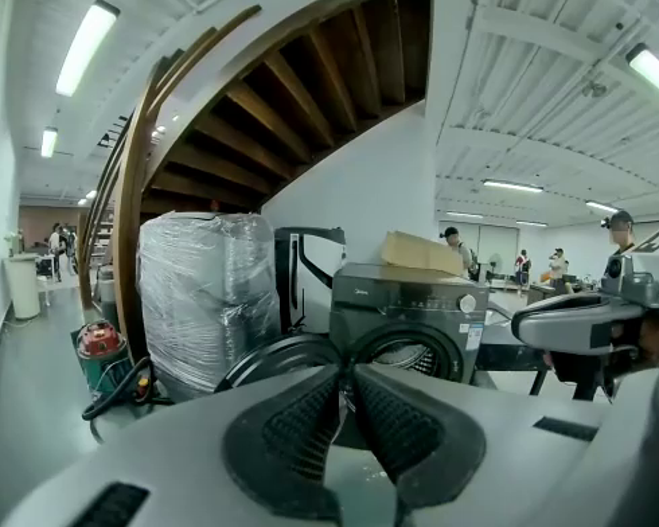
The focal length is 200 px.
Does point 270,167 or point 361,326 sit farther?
point 270,167

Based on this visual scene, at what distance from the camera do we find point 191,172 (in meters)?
1.35

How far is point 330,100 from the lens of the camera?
132.7 centimetres

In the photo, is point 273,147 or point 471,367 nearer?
point 471,367

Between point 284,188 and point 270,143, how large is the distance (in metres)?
0.57

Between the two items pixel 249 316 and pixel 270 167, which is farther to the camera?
pixel 270 167

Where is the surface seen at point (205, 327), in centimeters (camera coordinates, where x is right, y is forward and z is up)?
(-54.6, 80.0, -27.5)

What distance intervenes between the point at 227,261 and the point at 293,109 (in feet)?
3.88

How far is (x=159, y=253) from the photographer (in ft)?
2.61

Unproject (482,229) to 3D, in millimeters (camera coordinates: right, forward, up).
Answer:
(4465, 5013, 1038)

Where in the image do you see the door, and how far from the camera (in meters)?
[277, 360], 0.483 meters

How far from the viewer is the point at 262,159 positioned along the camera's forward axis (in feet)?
5.11

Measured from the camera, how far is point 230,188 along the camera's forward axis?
1770mm

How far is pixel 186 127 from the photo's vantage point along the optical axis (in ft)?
2.94

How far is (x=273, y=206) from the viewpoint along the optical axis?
2104mm

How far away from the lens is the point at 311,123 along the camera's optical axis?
4.682 ft

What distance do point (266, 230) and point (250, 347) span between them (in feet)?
1.98

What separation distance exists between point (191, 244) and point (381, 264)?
3.409 ft

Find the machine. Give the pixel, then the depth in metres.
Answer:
[404, 308], 0.657 metres
